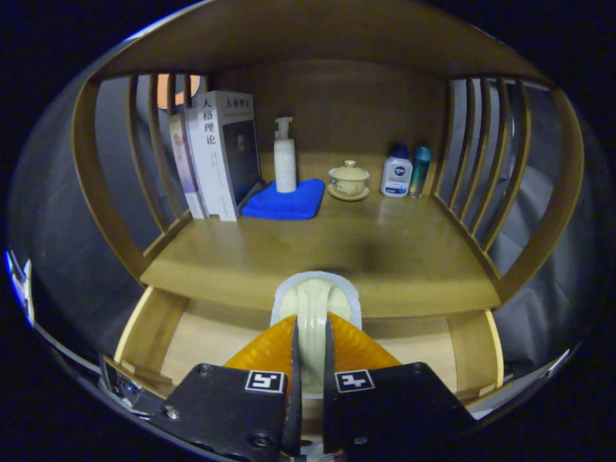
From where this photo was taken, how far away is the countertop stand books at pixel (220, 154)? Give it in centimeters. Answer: About 28.4 cm.
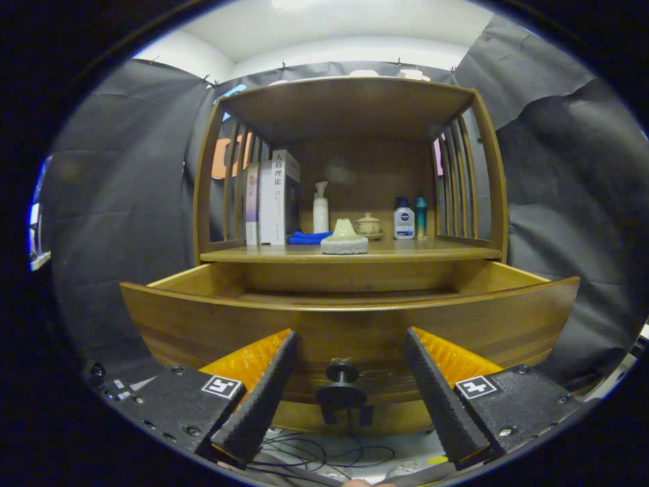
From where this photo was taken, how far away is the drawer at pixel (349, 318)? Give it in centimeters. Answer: About 14.1 cm.
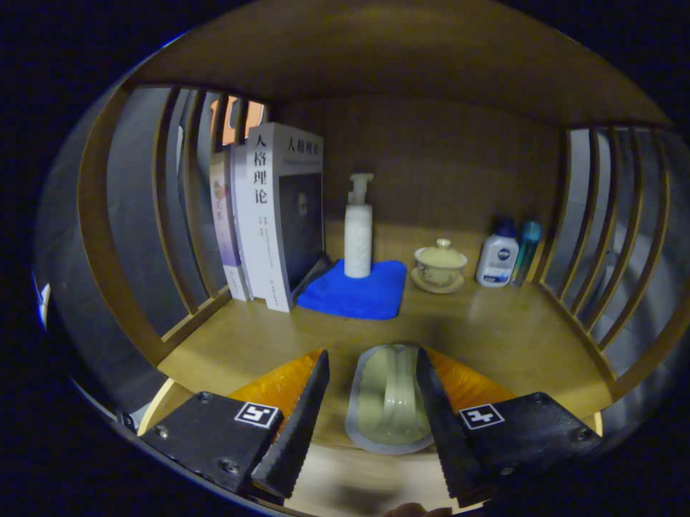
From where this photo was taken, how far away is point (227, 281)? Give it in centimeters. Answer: About 31.5 cm.
